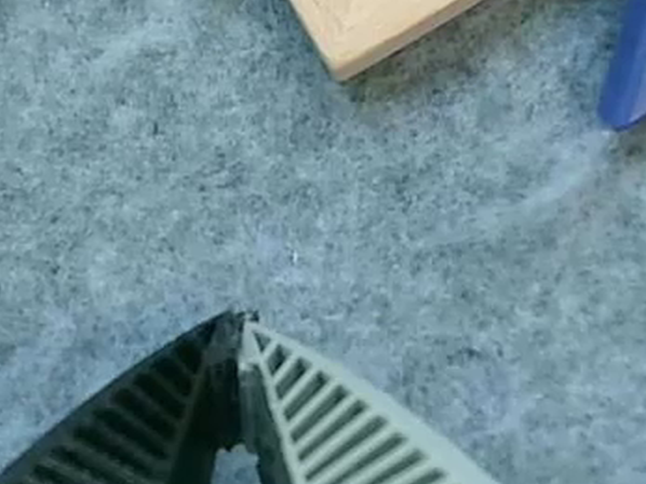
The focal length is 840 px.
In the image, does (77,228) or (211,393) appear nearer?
(211,393)

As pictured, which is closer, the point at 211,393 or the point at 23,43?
the point at 211,393

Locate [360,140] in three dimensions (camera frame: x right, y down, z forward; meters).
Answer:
(0.006, -0.016, 0.133)

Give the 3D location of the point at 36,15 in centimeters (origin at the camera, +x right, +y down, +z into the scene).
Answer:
(-4.9, -3.9, 14.1)

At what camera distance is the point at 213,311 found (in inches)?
5.32

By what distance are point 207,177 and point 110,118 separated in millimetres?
20

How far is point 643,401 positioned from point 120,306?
0.082 m

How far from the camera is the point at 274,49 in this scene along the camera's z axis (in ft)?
0.444

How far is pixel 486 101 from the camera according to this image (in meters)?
0.131

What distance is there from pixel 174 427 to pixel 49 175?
57mm

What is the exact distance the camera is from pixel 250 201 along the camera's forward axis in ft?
0.442

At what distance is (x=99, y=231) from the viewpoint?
0.453 ft

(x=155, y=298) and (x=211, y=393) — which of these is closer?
(x=211, y=393)

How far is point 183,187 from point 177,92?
16 millimetres

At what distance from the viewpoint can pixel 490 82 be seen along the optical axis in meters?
0.131

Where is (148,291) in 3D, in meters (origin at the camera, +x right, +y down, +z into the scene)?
(-0.029, 0.008, 0.137)

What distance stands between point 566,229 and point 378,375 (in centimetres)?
3.6

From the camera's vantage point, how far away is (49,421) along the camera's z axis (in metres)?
0.138

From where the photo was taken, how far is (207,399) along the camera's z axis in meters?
0.114

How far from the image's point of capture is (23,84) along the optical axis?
0.462ft

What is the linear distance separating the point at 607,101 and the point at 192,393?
72mm
